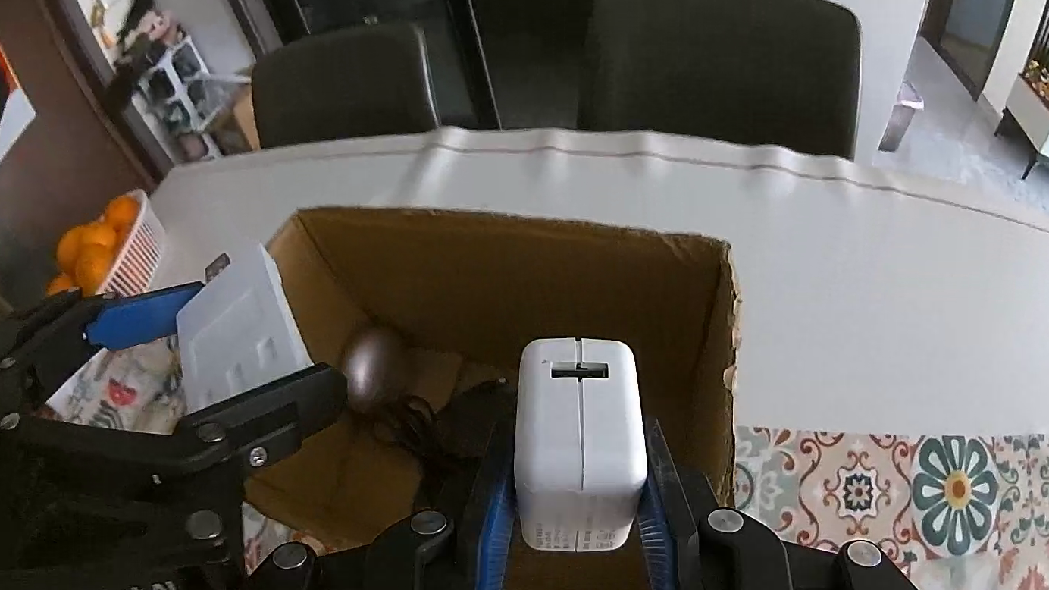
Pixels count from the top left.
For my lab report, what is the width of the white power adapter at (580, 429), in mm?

In reality, the white power adapter at (580, 429) is 27 mm wide.

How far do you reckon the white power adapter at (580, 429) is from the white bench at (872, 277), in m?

A string stretched from the white power adapter at (580, 429) to the white bench at (872, 277) would measure 0.352 m.

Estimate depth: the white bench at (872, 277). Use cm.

From the lens, the white bench at (872, 277) is about 33.8 cm away.

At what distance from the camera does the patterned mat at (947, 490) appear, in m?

From where the picture was taken, the patterned mat at (947, 490) is about 0.236 m away.

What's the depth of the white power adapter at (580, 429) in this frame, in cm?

The white power adapter at (580, 429) sits 9.7 cm from the camera.

